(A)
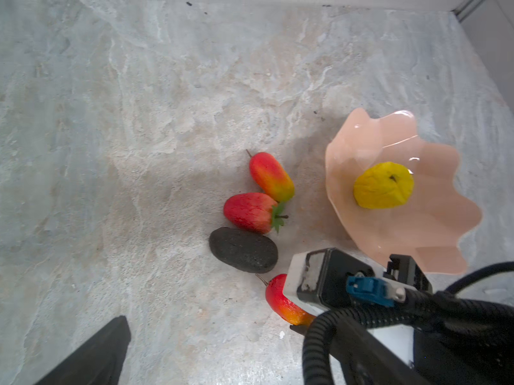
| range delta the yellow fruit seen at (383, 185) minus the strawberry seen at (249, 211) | 5.1 cm. |
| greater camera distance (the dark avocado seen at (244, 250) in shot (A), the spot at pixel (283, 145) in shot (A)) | The spot at pixel (283, 145) in shot (A). |
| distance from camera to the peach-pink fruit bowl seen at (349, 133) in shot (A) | 38.4 cm. |
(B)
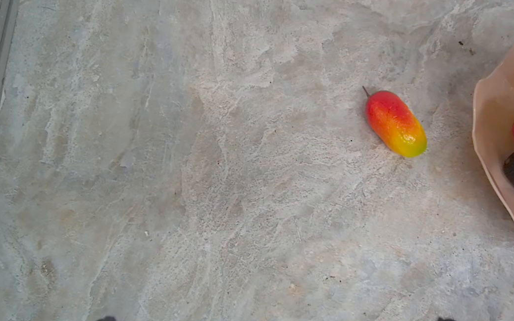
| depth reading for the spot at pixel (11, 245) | 34.8 cm. |
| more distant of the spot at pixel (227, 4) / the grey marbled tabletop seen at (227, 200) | The spot at pixel (227, 4). |
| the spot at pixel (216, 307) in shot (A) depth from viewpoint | 26.5 cm. |
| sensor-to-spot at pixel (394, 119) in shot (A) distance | 41.7 cm. |
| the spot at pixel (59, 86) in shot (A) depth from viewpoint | 28.8 cm. |
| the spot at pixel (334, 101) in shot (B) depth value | 38.7 cm. |
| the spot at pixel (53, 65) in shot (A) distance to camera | 29.4 cm. |
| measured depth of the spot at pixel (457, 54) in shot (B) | 41.0 cm. |
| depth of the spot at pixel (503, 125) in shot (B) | 38.1 cm. |
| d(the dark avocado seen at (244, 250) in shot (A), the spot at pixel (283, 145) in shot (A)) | 17.7 cm. |
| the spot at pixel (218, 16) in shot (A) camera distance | 40.8 cm. |
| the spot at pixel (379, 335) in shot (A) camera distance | 14.7 cm. |
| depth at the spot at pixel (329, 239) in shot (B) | 34.4 cm. |
